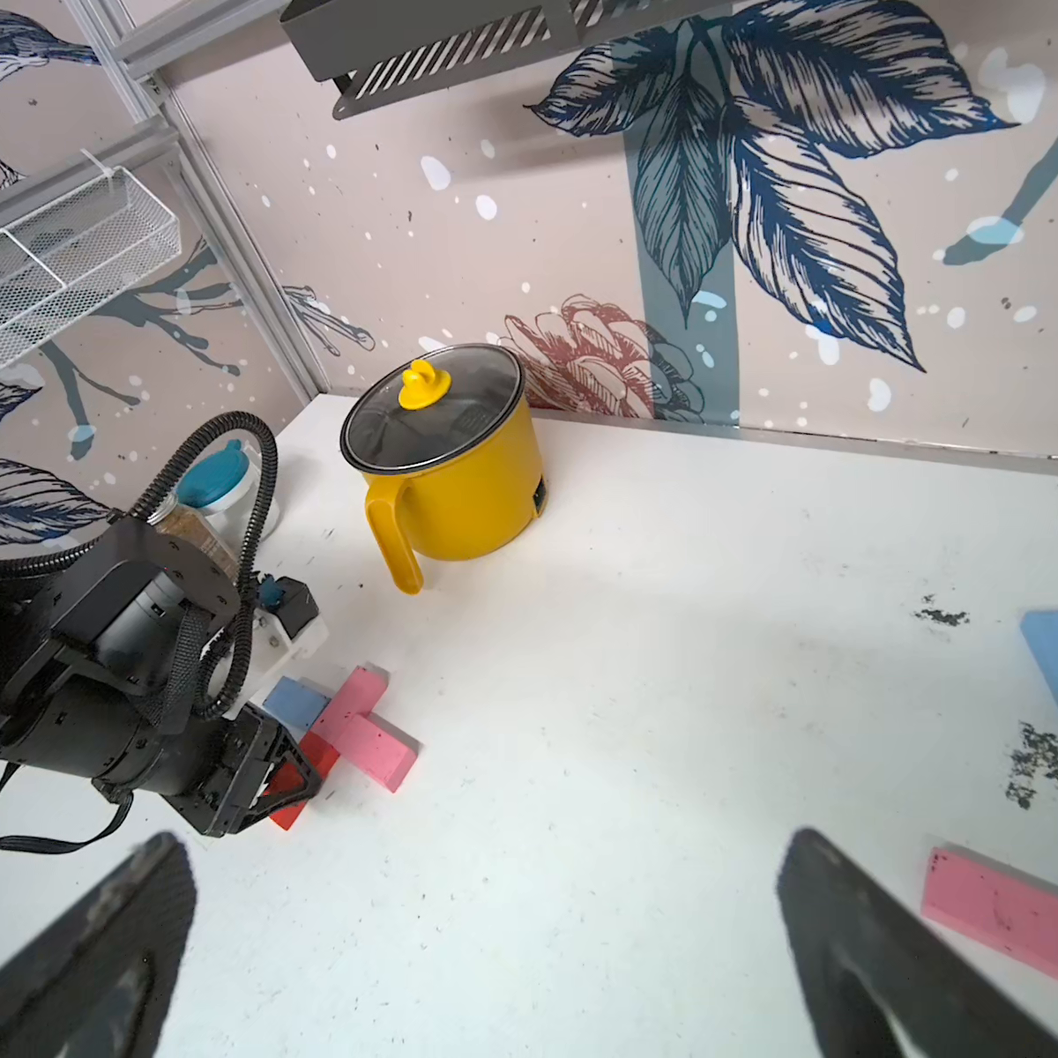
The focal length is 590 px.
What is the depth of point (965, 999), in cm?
6.3
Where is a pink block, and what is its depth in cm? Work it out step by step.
Position in the image: (986, 905)
Opposite edges: (1000, 951), (1031, 885)
Size in the image = √((1031 - 1000)² + (951 - 885)²) = 73 px
Physical size ≈ 3.2 cm
Distance = focal length · physical size / size in the image = 590 · 3.2 / 73 = 25.9 cm
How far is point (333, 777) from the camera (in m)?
0.450
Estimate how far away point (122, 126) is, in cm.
68.9
